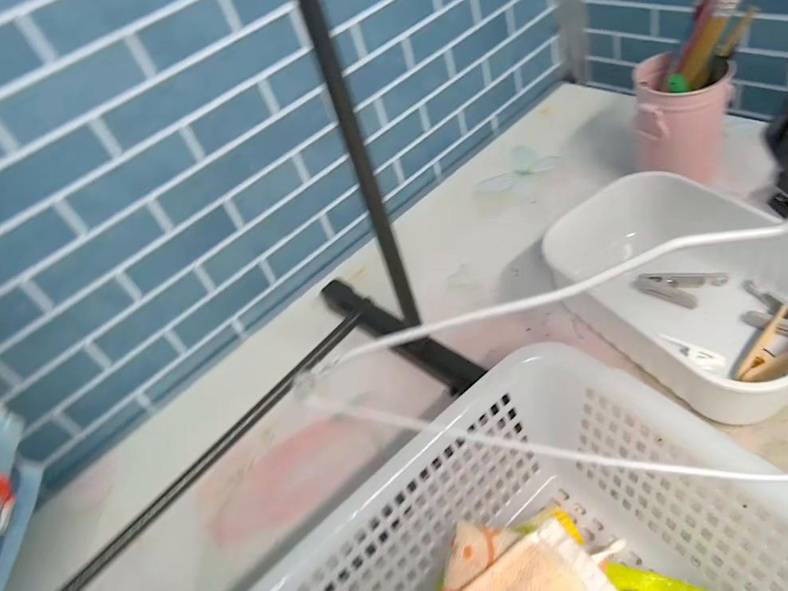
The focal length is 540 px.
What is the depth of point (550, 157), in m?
0.706
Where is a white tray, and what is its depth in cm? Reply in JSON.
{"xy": [651, 207], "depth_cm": 54.0}
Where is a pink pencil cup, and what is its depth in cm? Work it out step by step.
Location: (678, 127)
Edges: (638, 111), (721, 124)
Apparent size = √((721 - 638)² + (124 - 111)²) = 84 px
True size ≈ 8.5 cm
Depth = focal length × true size / apparent size = 540 × 8.5 / 84 = 54.6 cm
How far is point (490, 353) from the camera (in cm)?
50.8
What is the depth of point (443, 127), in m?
0.735
